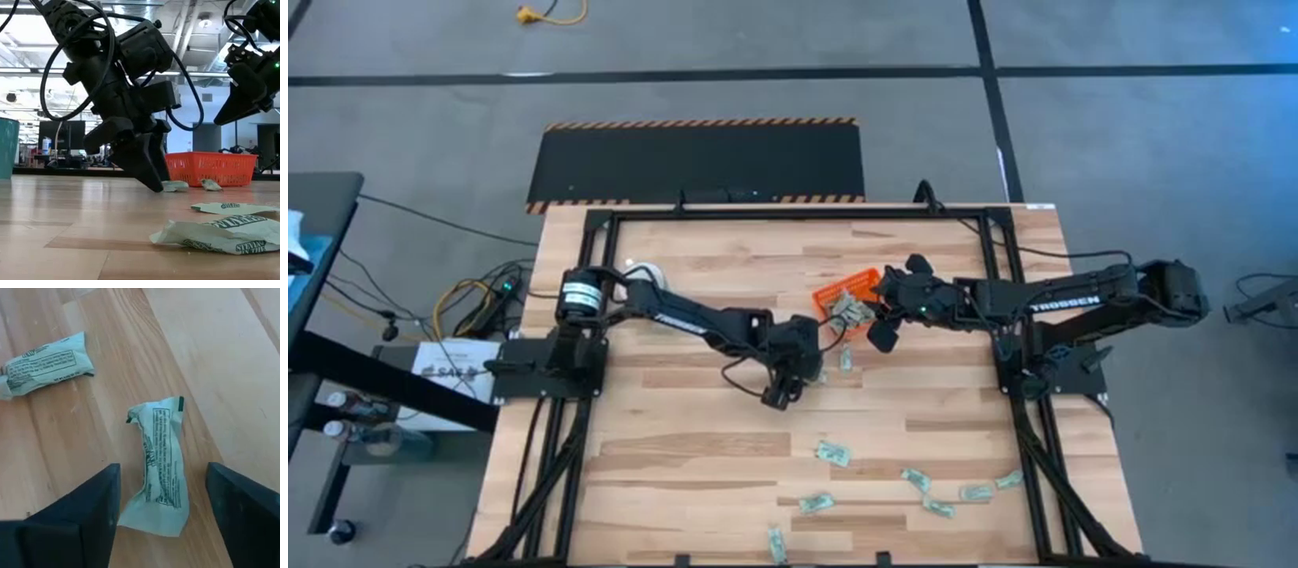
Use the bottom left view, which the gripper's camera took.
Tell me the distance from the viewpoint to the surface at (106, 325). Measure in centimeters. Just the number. 13.3
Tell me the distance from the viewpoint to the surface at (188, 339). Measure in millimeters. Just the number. 123
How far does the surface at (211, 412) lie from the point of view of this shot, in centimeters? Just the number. 11.5
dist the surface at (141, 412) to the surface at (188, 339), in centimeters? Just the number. 4.6
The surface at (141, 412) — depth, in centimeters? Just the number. 10.8
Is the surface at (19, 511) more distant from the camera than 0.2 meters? no
